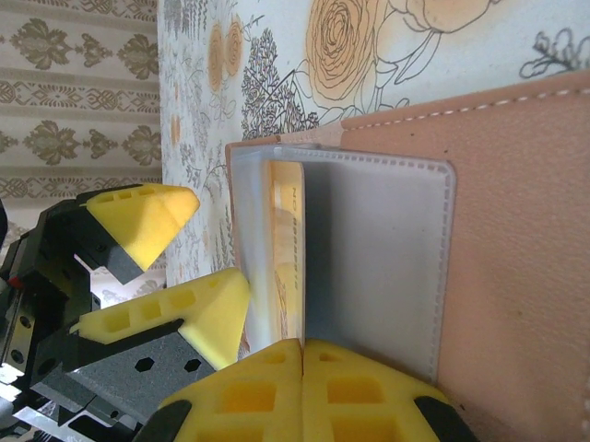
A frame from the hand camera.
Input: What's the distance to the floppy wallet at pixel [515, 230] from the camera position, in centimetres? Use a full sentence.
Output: Along the camera's viewing axis, the floppy wallet at pixel [515, 230] is 5 centimetres out.
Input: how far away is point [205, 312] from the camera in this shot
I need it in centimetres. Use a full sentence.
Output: From the lens, point [205, 312] is about 13 centimetres away.
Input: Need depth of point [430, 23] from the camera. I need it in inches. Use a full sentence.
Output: Point [430, 23] lies at roughly 3 inches from the camera.
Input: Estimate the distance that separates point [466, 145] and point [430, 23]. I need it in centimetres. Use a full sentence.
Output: Going straight from point [466, 145] to point [430, 23] covers 3 centimetres.
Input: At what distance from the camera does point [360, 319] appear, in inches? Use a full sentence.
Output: From the viewpoint of this photo, point [360, 319] is 4 inches away.
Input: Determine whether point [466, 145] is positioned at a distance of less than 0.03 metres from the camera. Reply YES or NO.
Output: NO
